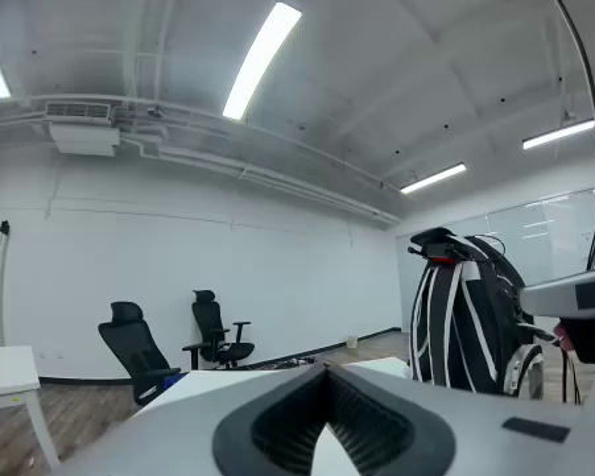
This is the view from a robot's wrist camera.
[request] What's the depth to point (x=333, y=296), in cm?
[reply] 354
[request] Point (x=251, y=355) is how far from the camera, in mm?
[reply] 2515
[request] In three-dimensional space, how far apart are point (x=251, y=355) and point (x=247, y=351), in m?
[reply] 0.54
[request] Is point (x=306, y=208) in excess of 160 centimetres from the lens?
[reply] Yes.
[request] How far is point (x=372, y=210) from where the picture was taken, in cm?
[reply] 403
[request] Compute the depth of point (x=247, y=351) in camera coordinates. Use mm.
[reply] 2098
